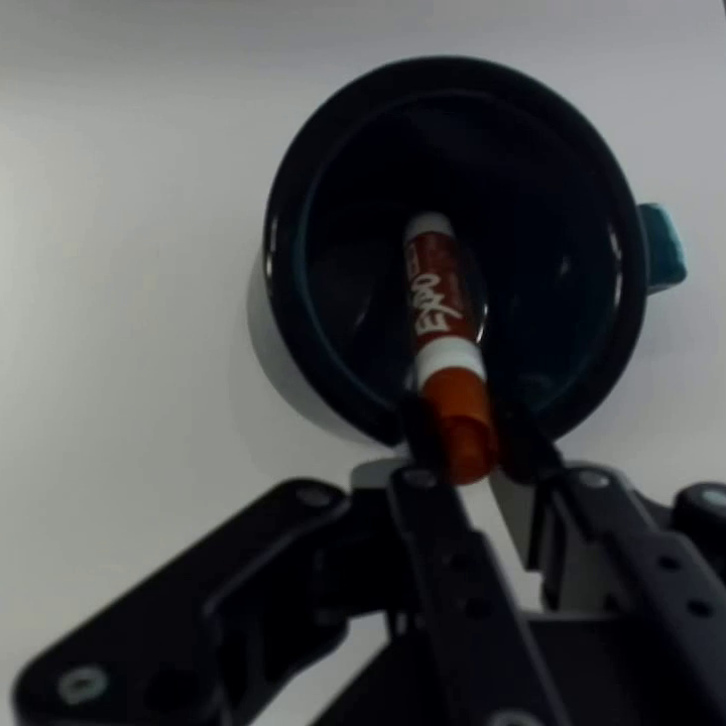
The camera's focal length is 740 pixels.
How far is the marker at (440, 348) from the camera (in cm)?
17.9
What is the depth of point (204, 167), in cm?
26.9
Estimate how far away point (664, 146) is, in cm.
30.7
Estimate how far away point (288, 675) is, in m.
0.114
